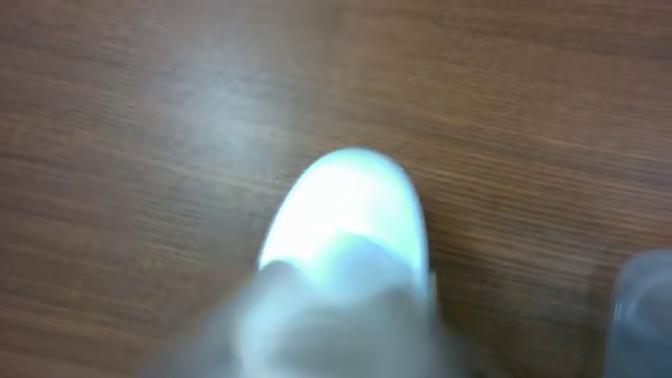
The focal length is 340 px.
- the spot at (23,330) camera depth: 172 mm
- d(the spot at (156,217), the spot at (90,302)): 55 mm
- lens-to-spot at (552,215) distance: 147 mm
- depth reading for the spot at (138,185): 167 mm
- farther object (the spot at (633,160) | the spot at (90,302)): The spot at (90,302)
